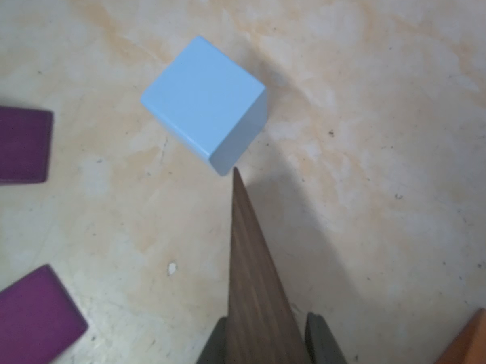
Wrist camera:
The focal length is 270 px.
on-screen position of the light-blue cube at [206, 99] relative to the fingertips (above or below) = above
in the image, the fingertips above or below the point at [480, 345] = above
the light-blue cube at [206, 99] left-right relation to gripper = left
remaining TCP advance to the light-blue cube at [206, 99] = 0.025 m
